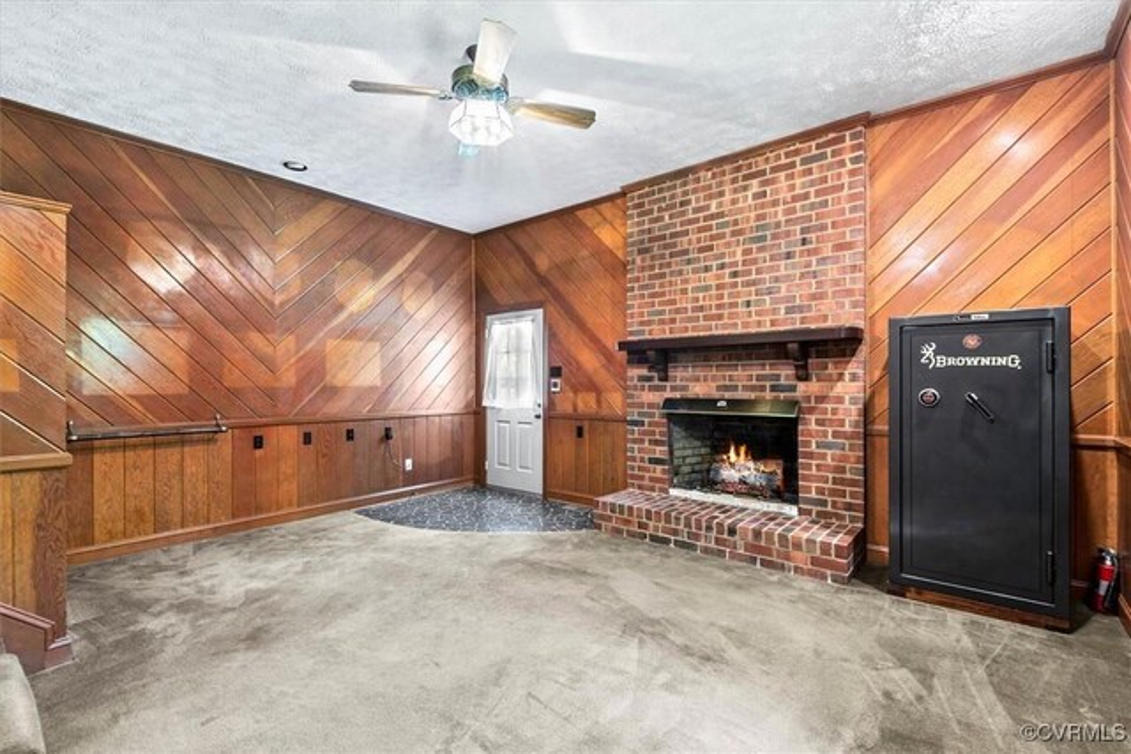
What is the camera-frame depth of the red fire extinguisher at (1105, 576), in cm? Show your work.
Opposite edges: (1110, 548), (1100, 612)
Real size across the view ≈ 32.3 cm
Apparent size = √((1110 - 1100)² + (612 - 548)²) = 65 px
Focal length ≈ 540 px
Distance = focal length × real size / apparent size = 540 × 32.3 / 65 = 268.3 cm
